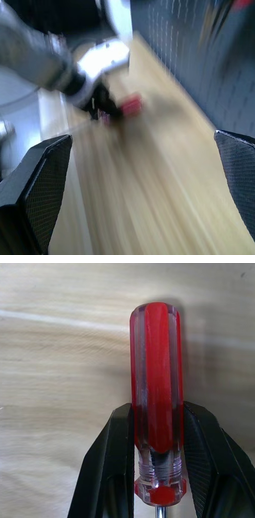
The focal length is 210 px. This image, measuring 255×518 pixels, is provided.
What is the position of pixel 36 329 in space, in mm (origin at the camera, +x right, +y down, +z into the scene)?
(-48, -33, 114)

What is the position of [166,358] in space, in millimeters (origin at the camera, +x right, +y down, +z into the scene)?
(16, -13, 85)

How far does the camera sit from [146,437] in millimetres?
87

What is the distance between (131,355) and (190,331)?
0.033 meters

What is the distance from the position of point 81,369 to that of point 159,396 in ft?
0.154

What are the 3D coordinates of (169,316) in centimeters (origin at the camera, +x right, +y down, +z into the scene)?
(1.7, -3.1, 8.7)

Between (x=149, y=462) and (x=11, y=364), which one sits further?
(x=11, y=364)

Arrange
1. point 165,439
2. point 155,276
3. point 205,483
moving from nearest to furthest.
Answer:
1. point 205,483
2. point 165,439
3. point 155,276

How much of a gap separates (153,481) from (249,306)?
0.097m

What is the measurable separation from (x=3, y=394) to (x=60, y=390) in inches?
1.24

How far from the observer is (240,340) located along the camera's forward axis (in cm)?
9.9

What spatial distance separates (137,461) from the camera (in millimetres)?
105

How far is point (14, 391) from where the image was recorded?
0.114m

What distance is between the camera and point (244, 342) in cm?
9.9

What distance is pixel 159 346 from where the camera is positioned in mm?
85

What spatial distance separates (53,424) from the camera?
111 mm

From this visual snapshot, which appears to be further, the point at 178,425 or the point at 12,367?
the point at 12,367

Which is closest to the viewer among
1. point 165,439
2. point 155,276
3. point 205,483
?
point 205,483

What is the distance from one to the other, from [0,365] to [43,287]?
49 mm

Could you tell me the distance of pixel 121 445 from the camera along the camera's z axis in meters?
0.068

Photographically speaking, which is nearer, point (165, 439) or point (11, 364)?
point (165, 439)

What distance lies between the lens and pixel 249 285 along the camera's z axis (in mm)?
103
